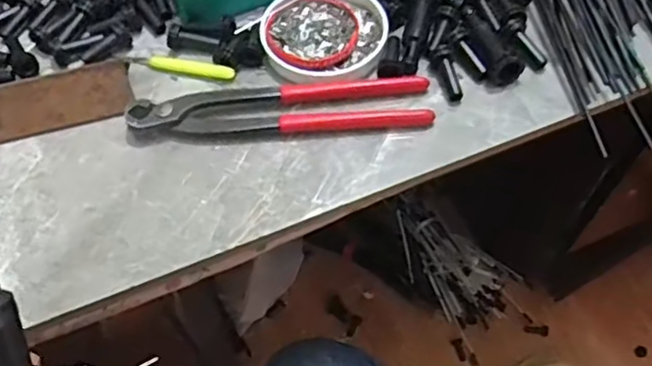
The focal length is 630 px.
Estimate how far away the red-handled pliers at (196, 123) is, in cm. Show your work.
Edges: (126, 123), (431, 110)
Physical span parallel to the image plane ≈ 20.2 cm
Apparent span = sqrt((431 - 126)^2 + (123 - 110)^2) = 305 px
Depth = focal length * physical span / apparent span = 630 * 20.2 / 305 = 41.7 cm
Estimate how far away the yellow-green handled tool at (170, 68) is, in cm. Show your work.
Edges: (117, 57), (235, 76)
Physical span parallel to the image plane ≈ 8.5 cm
Apparent span = sqrt((235 - 117)^2 + (76 - 57)^2) = 120 px
Depth = focal length * physical span / apparent span = 630 * 8.5 / 120 = 44.6 cm
